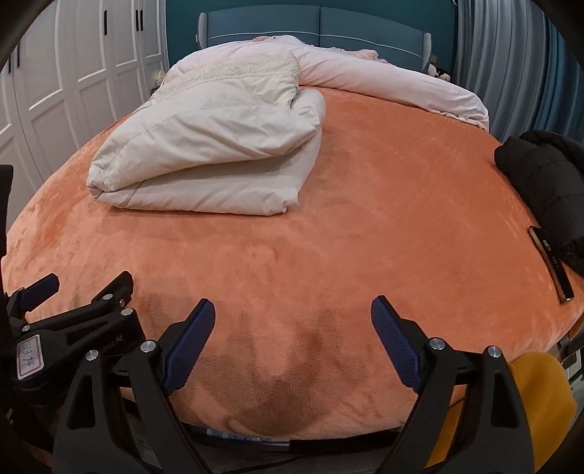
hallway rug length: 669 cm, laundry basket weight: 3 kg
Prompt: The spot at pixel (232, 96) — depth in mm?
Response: 225 mm

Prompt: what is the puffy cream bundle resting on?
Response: it's resting on the orange sheet on the bed.

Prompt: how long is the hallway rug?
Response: the hallway rug is 669 cm long.

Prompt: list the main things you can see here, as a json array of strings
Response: ["bed", "orange sheet", "puffy cream bundle", "white bedding", "headboard", "curtains", "white cupboard doors", "dark fabric", "thin black device", "mustard yellow object", "black gripper arms"]

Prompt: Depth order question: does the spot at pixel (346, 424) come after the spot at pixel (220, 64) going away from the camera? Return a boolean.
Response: false

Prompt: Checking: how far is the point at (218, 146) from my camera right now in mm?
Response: 172 mm

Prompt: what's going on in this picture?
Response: two black gripper arms reach toward a bed in a bedroom, with soft pale bedding and a puffy bundle lying on top.

